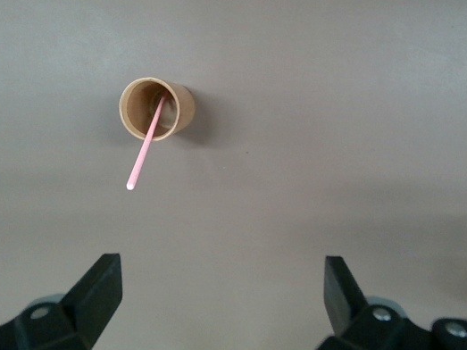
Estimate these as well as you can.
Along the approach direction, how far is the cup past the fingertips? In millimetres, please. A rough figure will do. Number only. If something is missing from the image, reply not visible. 333
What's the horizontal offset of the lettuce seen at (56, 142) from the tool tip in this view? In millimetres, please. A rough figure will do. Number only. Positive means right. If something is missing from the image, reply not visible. not visible
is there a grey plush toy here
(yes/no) no
